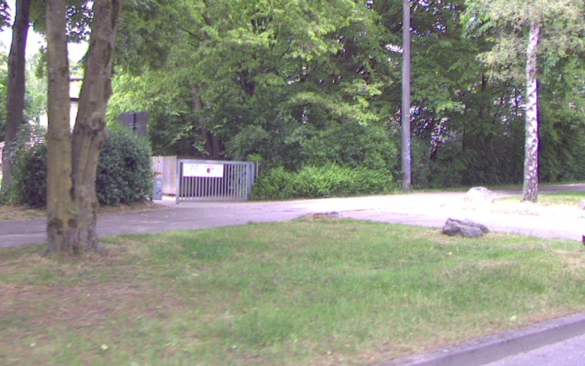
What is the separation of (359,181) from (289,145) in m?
3.05

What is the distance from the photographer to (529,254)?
8.62 m

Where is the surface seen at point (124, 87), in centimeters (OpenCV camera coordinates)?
(-678, -370, 2529)

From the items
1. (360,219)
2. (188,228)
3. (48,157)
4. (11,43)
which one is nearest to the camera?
(48,157)

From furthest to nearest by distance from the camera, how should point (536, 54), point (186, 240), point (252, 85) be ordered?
point (252, 85) > point (536, 54) > point (186, 240)

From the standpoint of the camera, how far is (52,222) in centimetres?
764

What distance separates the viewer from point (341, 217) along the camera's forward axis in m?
13.2

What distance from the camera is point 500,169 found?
31.4 m

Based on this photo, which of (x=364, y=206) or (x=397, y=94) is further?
(x=397, y=94)

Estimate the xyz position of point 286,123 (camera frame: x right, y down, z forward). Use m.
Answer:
(-0.27, -2.06, 23.34)

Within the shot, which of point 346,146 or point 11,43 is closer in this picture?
point 346,146

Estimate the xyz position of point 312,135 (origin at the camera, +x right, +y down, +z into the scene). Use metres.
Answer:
(0.69, -1.71, 24.69)

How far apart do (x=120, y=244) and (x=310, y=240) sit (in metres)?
2.87

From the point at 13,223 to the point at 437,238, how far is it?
7.79 m

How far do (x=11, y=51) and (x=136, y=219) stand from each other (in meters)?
52.6

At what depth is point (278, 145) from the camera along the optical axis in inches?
886

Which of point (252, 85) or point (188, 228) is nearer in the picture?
point (188, 228)

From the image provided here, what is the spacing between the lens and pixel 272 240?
997cm

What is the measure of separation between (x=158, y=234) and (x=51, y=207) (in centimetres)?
310

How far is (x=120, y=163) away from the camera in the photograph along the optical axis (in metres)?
15.2

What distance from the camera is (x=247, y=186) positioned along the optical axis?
72.8 feet

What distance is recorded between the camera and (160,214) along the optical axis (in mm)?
14320

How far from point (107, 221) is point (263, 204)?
610 centimetres
